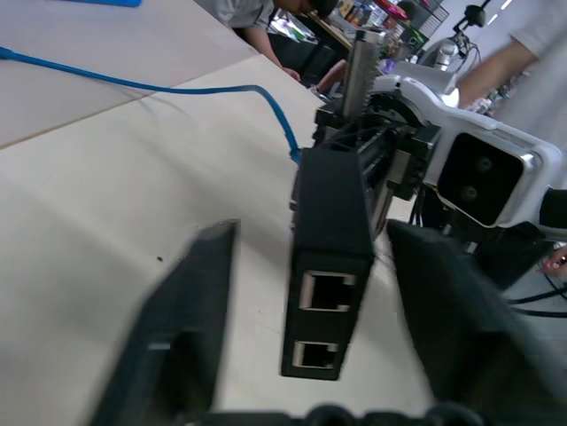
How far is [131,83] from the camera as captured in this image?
1.113ft

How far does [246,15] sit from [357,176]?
3.967ft

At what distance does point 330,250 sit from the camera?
0.08 metres

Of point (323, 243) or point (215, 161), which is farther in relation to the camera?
point (215, 161)

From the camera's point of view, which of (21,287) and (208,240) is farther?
(21,287)

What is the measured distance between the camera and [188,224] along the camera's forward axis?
263 millimetres

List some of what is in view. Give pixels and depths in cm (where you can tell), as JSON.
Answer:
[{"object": "box", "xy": [329, 257], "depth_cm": 7.9}, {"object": "person", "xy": [523, 35]}]

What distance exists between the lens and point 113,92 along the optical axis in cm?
32.3

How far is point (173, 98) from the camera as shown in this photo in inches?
14.76

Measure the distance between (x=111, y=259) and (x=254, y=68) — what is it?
1.595ft

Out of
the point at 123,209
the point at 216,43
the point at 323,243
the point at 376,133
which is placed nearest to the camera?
the point at 323,243

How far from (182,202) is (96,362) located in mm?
135

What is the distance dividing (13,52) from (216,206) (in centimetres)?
19.9

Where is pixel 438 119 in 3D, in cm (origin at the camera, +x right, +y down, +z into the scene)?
(8.2, -5.0, 18.4)

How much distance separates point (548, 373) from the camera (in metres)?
0.06

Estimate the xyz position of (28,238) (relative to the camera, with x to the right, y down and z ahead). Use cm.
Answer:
(-13.8, 1.3, 18.9)

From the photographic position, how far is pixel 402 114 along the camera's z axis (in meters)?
0.19

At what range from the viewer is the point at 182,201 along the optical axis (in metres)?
0.28
